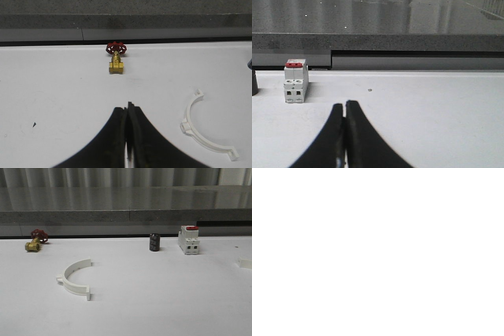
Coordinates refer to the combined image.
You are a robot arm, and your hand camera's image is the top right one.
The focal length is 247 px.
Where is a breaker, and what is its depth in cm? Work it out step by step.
Pixel: (295, 80)
Edges: (296, 59), (296, 102)
Size in pixels = 102 - 59 = 43 px
True size ≈ 8.3 cm
Distance = focal length * true size / size in pixels = 247 * 8.3 / 43 = 47.7 cm
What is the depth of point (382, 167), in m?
0.065
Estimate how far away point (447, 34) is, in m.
0.541
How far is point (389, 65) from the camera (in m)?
0.594
